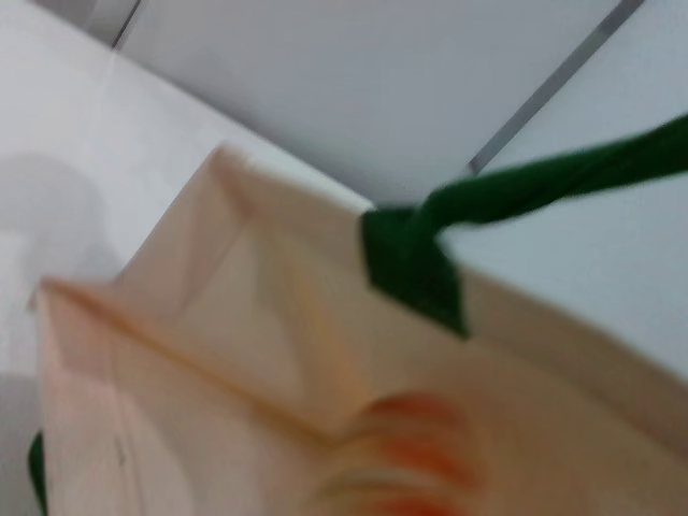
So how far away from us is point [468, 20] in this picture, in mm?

617 mm

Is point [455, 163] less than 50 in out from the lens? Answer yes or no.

yes

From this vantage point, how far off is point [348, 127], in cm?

67.9 cm

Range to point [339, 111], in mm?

664 mm

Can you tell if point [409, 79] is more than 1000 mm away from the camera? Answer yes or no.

no

